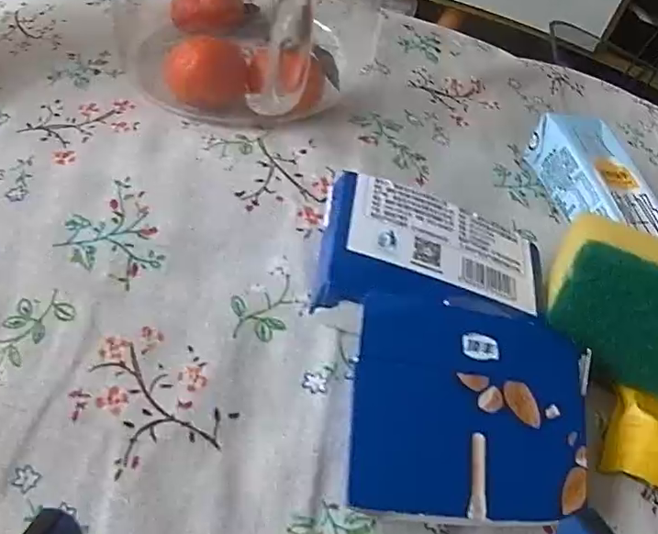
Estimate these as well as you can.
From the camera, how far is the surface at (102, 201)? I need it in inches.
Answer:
That's 8.9 in.
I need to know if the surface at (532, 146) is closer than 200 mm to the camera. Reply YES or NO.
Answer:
NO
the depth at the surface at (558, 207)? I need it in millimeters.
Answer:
That's 289 mm.
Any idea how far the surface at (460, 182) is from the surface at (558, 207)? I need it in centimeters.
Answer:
roughly 5.9 cm
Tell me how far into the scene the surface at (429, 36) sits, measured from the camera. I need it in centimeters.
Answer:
Close to 36.1 cm.
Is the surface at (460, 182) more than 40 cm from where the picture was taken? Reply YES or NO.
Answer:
NO
